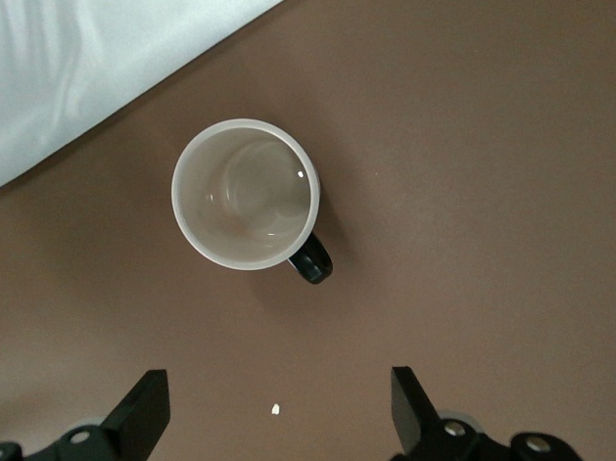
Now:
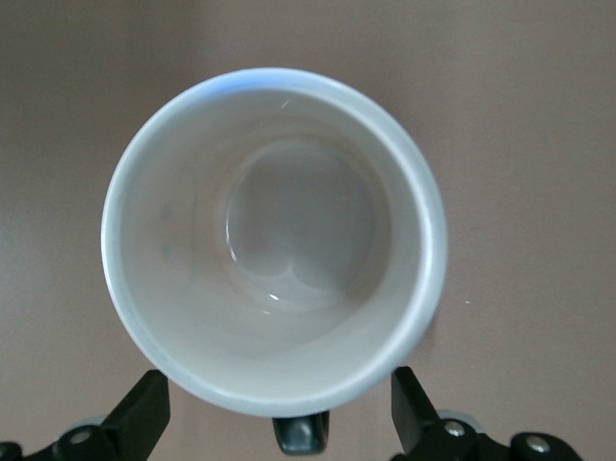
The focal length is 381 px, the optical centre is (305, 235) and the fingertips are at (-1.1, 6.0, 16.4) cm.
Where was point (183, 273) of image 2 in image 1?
[225, 238]
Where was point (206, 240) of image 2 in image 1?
[227, 223]
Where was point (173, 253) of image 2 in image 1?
[215, 231]
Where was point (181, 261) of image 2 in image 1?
[222, 234]
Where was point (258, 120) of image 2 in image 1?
[215, 151]
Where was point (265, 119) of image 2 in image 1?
[218, 149]
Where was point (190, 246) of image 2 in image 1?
[220, 227]
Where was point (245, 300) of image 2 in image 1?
[264, 242]
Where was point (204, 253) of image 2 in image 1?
[229, 229]
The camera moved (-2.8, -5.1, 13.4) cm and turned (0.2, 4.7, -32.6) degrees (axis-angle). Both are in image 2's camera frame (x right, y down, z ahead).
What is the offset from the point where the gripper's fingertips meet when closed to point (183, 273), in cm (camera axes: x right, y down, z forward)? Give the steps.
In image 1: (225, 238)
Lens distortion: small
With the camera's turn undone = (225, 238) rotated by (-0.2, -4.7, 32.6) degrees = (204, 186)
Parallax in y = 186 − 273 = -87 px
Pixels from centre = 186 − 235 = -49 px
Depth = (focal length × move down − pixels from centre × move ahead) / parallax = (381 × (-5.1) − (-49) × 13.4) / (-87) = (-1943.1 − (-656.6)) / (-87) = -1286.5 / (-87) = 14.8 cm
Right of the camera = (x − centre x) × depth / focal length = (183 − 305) × 14.8 / 381 = -4.7 cm
Down from the camera = (y − centre y) × depth / focal length = (273 − 235) × 14.8 / 381 = 1.5 cm
From the fingertips = (right, down, depth) − fingertips = (-4.7, 1.5, 14.8) − (-1.1, 6.0, 16.4) = (-3.6, -4.5, -1.6) cm
Between the fingers? no
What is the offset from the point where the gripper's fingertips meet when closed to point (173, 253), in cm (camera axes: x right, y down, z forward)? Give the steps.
In image 1: (215, 231)
Lens distortion: small
With the camera's turn undone = (215, 231) rotated by (-0.2, -4.7, 32.6) degrees = (199, 175)
Parallax in y = 175 − 253 = -78 px
Pixels from centre = 175 − 235 = -60 px
Depth = (focal length × move down − pixels from centre × move ahead) / parallax = (381 × (-5.1) − (-60) × 13.4) / (-78) = (-1943.1 − (-804)) / (-78) = -1139.1 / (-78) = 14.6 cm
Right of the camera = (x − centre x) × depth / focal length = (173 − 305) × 14.6 / 381 = -5.1 cm
Down from the camera = (y − centre y) × depth / focal length = (253 − 235) × 14.6 / 381 = 0.7 cm
From the fingertips = (right, down, depth) − fingertips = (-5.1, 0.7, 14.6) − (-1.1, 6.0, 16.4) = (-4.0, -5.3, -1.8) cm
Between the fingers? no
